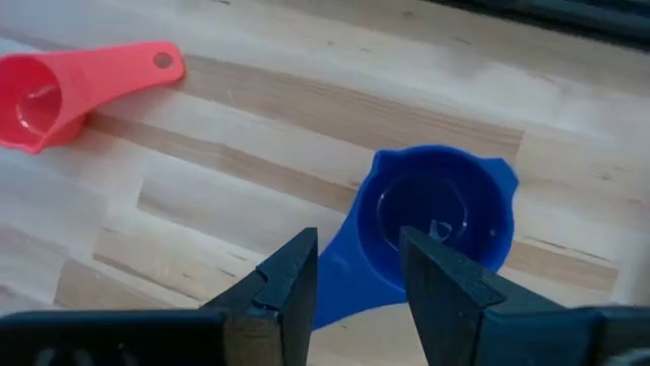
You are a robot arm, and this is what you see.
the move, not forward, that aims the claw at the red cup at (57, 84)? Use millimetres. Number only. Positive means left and down.
=> 202, -40
How much farther forward along the approach axis is the red cup at (57, 84) than the fingertips? Use millimetres. Number only.
=> 140
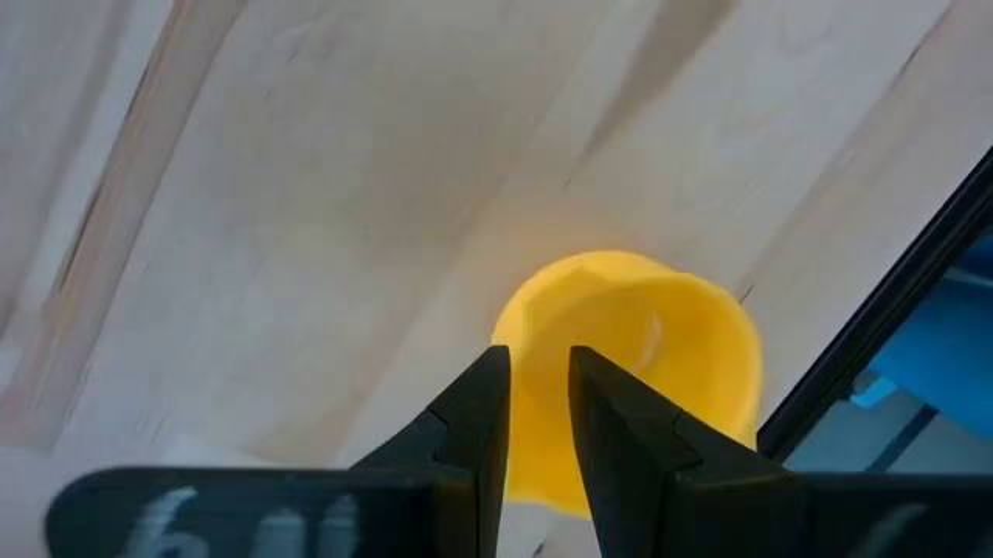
the move, not forward, that aims the claw at the small yellow plastic measuring cup at (605, 301)? Use millimetres. Number only. Use signs: + is left and down.
=> -19, -3
How much farther forward along the approach axis is the small yellow plastic measuring cup at (605, 301) than the fingertips? Use millimetres. Number only.
=> 33
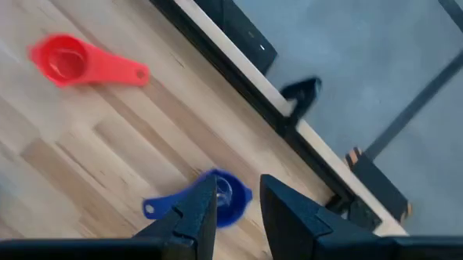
the move, not forward, that aims the claw at the red cup at (72, 62)? Use millimetres. Number only. Count left and down as positive.
=> 202, -37
How much farther forward along the approach axis is the red cup at (72, 62) than the fingertips? Use millimetres. Number only.
=> 250
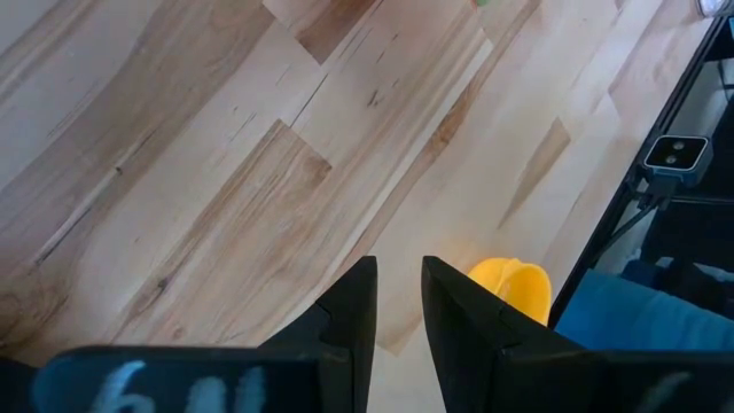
the move, not forward, that aims the claw at the small yellow plastic measuring cup at (516, 280)? Use millimetres. Number only. Count left and down as positive.
=> -105, 96
How much farther forward along the approach axis is the small yellow plastic measuring cup at (516, 280) than the fingertips? Use millimetres. Number only.
=> 158
